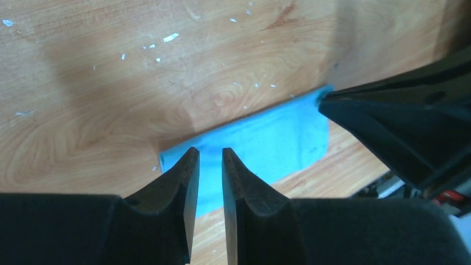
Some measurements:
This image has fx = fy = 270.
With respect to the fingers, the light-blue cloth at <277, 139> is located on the right.
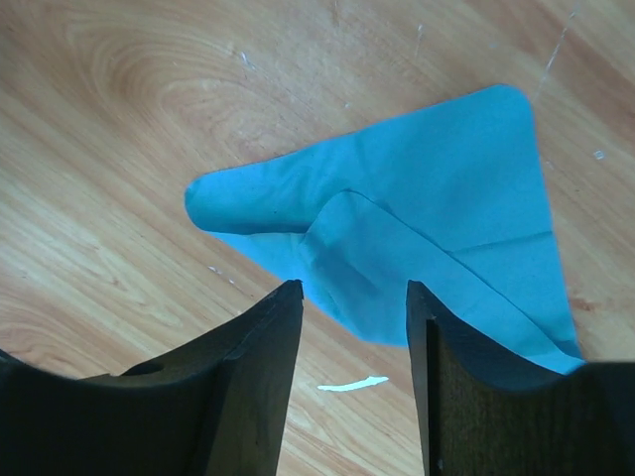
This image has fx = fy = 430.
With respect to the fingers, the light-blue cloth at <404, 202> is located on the right.
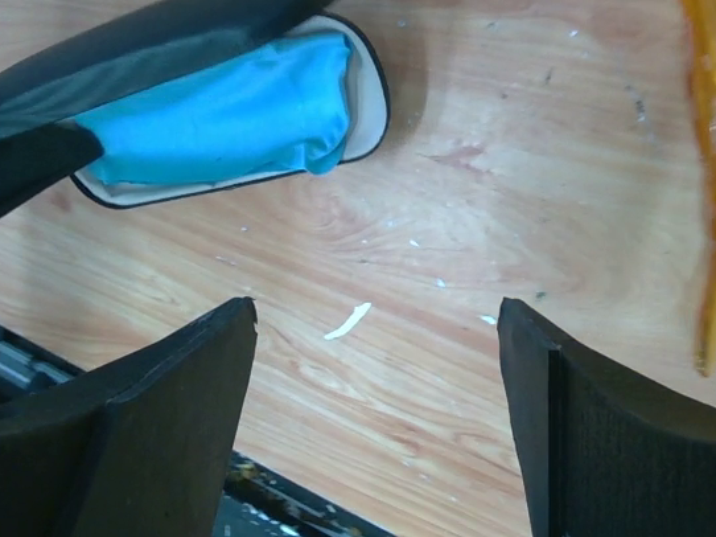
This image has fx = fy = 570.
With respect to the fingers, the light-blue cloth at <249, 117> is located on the left.
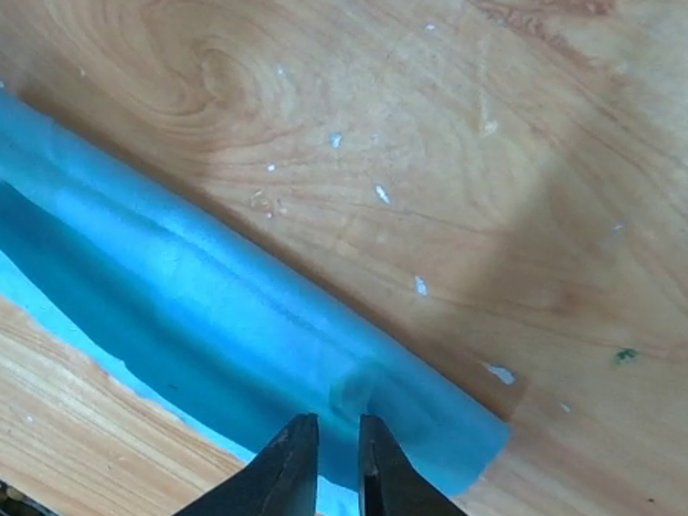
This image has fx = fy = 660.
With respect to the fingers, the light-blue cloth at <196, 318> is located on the left.
